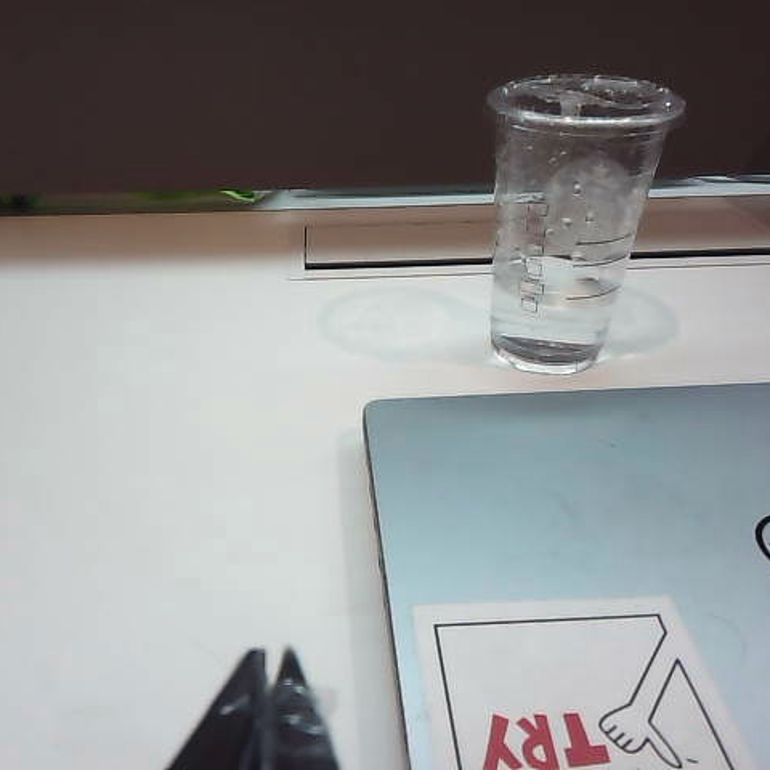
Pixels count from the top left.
1. how much sideways and how much vertical for the gripper to target the cup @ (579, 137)
Round it.
right by 0.12m / up by 0.02m
